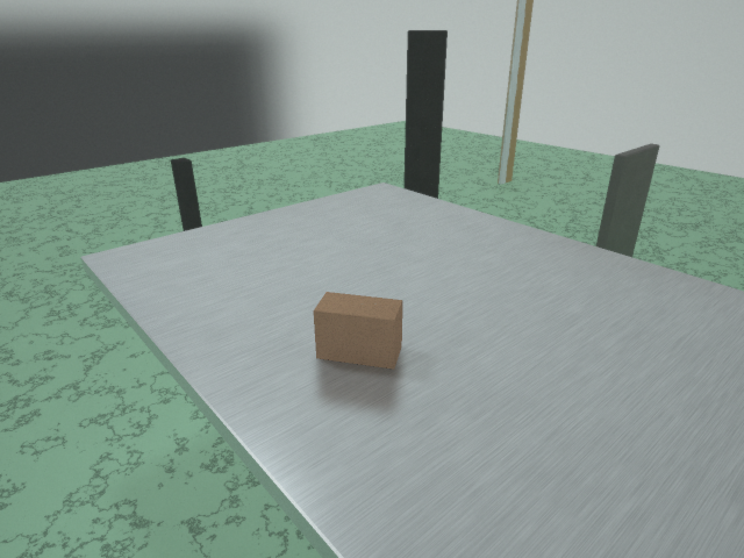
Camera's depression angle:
26 deg
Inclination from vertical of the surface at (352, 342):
0 deg
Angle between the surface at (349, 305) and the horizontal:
0 deg
